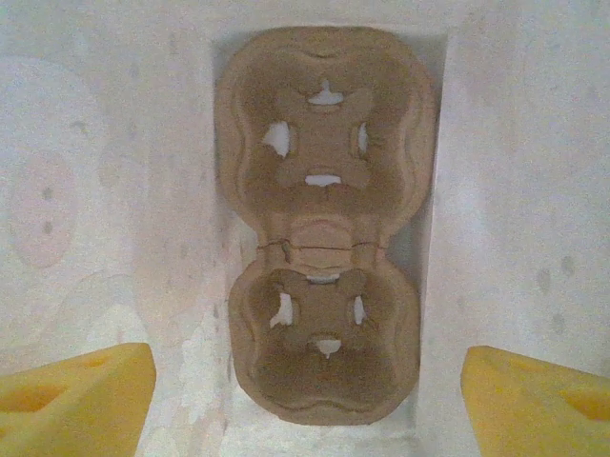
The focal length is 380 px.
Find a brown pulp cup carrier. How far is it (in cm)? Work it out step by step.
Pixel: (320, 264)
Endpoints: (325, 28), (325, 424)
Size in pixels = 424 - 28 = 396 px
Physical size: about 21.2 cm
Distance = focal length * physical size / size in pixels = 380 * 21.2 / 396 = 20.3 cm
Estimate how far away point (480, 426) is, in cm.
8.6
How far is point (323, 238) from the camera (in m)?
0.198
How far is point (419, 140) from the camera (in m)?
0.180
